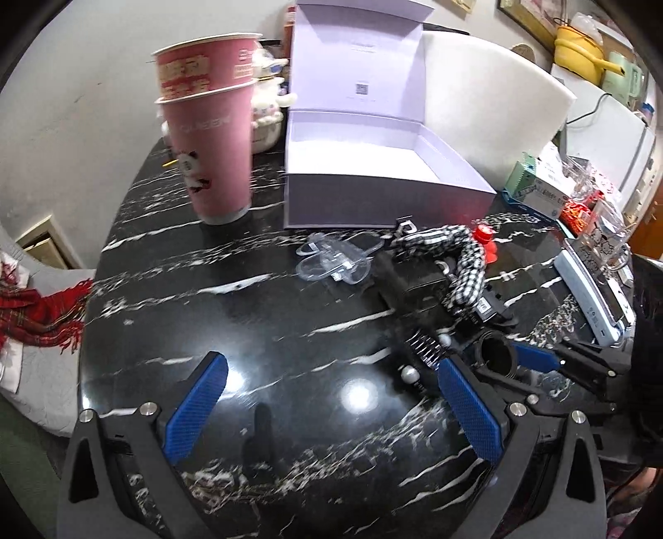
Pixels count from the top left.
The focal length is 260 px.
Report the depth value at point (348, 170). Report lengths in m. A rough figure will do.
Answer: 0.29 m.
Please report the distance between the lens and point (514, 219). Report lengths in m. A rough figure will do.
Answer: 0.28 m.
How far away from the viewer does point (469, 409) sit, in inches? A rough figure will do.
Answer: 3 in.
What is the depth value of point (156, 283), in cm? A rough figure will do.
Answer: 19 cm.
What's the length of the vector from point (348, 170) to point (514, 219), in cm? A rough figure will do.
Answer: 24 cm.
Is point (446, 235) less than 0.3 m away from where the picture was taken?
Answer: Yes.
